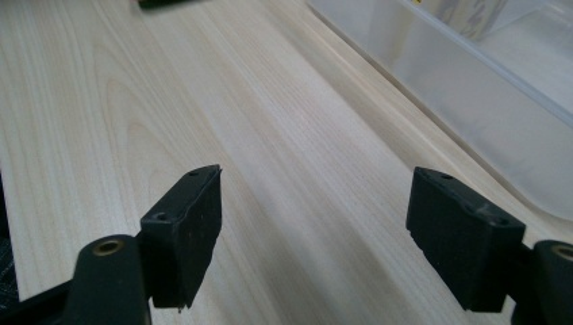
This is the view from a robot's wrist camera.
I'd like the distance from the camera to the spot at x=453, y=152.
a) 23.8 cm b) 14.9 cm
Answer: b) 14.9 cm
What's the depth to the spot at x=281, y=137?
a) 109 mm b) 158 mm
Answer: b) 158 mm
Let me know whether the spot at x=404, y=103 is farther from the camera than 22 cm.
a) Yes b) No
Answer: b) No
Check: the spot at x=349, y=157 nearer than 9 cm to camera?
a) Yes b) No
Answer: b) No
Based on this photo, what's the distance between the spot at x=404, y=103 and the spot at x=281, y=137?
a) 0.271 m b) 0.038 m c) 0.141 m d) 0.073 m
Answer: d) 0.073 m
